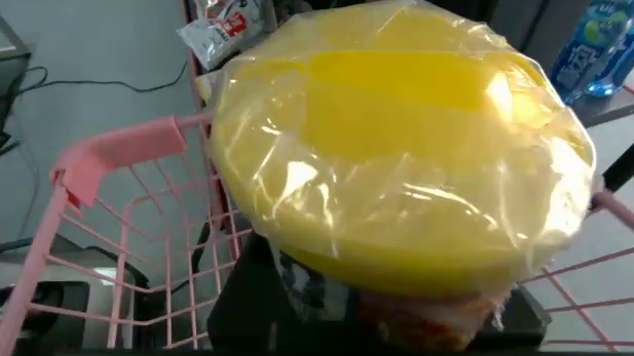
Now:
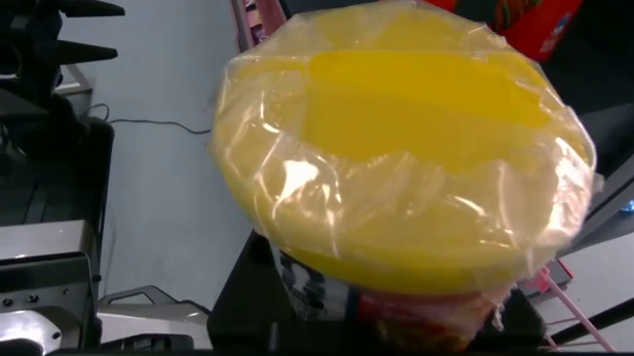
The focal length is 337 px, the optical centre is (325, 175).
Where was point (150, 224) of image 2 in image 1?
hidden
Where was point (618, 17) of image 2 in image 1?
out of view
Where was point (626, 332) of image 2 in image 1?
[615, 276]
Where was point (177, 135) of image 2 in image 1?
[120, 94]
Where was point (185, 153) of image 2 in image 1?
[127, 111]
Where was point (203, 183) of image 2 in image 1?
hidden
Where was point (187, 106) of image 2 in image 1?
[133, 65]
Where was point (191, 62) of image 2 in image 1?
[142, 23]
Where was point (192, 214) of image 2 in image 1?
[129, 172]
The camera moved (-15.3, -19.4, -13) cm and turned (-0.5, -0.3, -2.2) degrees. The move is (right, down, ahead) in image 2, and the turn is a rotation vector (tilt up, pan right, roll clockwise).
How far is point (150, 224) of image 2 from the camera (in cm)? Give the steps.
In image 1: hidden, so can't triangulate
Estimated depth ~ 123.6 cm
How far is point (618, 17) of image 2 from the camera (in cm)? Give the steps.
In image 1: out of view, so can't triangulate
Estimated depth ~ 29.9 cm
